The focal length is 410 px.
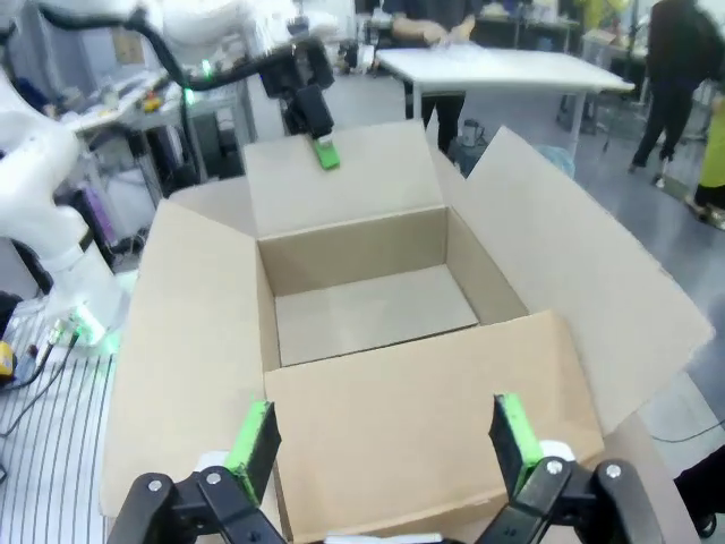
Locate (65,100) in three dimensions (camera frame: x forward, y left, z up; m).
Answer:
(2.736, 2.711, 1.652)

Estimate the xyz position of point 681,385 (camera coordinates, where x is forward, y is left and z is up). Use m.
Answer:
(1.235, -1.263, -0.412)

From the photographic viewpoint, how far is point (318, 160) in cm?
50.2

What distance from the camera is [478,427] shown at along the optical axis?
288 millimetres

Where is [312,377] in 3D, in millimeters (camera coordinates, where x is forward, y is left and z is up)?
(326, 42, -78)

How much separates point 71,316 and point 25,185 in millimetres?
273

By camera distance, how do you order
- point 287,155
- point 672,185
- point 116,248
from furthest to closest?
point 672,185, point 116,248, point 287,155

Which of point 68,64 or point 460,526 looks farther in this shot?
point 68,64

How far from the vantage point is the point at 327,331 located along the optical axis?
50.3 cm

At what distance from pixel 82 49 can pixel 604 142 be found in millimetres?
5357

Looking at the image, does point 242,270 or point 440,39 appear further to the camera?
point 440,39

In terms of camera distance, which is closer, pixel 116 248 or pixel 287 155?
pixel 287 155

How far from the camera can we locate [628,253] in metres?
0.28

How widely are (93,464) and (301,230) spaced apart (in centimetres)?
48.8

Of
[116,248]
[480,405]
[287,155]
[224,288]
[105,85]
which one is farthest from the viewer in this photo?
[116,248]

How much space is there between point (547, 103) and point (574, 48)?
148.9 centimetres

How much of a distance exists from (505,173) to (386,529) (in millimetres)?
379

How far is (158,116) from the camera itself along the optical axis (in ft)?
5.29

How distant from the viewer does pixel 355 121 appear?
299.4cm

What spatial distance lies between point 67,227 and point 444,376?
23.92 inches

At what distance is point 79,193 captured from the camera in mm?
1622

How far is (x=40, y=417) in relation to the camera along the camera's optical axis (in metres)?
0.54

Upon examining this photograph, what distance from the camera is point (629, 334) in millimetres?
272
